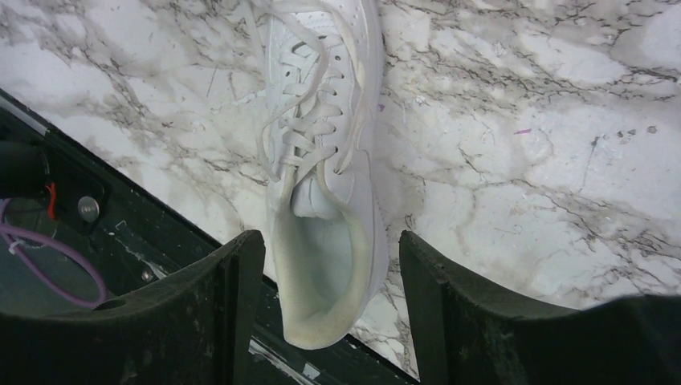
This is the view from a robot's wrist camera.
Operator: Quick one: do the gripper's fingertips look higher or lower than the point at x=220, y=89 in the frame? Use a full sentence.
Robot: The gripper's fingertips are lower in the frame.
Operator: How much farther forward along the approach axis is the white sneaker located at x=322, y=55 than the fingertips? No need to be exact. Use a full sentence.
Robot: Along the gripper's pointing direction, the white sneaker located at x=322, y=55 lies ahead of the fingertips by 0.13 metres.
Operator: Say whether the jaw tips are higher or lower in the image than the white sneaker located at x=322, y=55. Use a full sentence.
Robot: The jaw tips are lower in the image.
